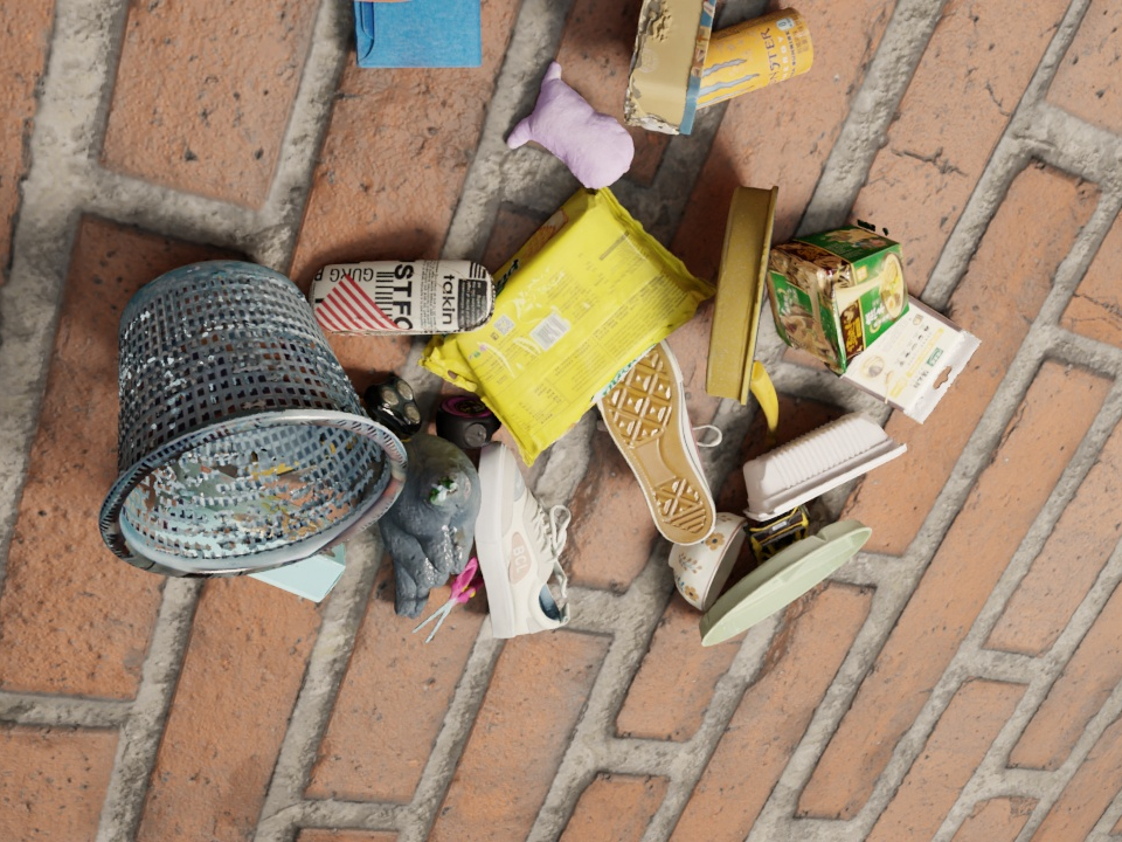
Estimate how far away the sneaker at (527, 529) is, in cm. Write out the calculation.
Opposite edges: (502, 441), (502, 638)
Real size across the view ≈ 20.2 cm
Apparent size = 638 - 441 = 197 px
Focal length ≈ 1070 px
Distance = focal length * real size / apparent size = 1070 * 20.2 / 197 = 109.7 cm
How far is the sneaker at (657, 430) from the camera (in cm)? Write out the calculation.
Opposite edges: (631, 367), (695, 544)
Real size across the view ≈ 19.1 cm
Apparent size = sqrt((695 - 631)^2 + (544 - 367)^2) = 188 px
Distance = focal length * real size / apparent size = 1070 * 19.1 / 188 = 108.7 cm
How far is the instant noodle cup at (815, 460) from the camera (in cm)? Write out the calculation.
Opposite edges: (750, 519), (904, 444)
Real size across the view ≈ 18.5 cm
Apparent size = sqrt((904 - 750)^2 + (519 - 444)^2) = 171 px
Distance = focal length * real size / apparent size = 1070 * 18.5 / 171 = 115.8 cm
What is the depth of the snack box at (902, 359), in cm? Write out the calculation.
Opposite edges: (940, 313), (882, 400)
Real size across the view ≈ 11.3 cm
Apparent size = sqrt((940 - 882)^2 + (400 - 313)^2) = 105 px
Distance = focal length * real size / apparent size = 1070 * 11.3 / 105 = 115.2 cm
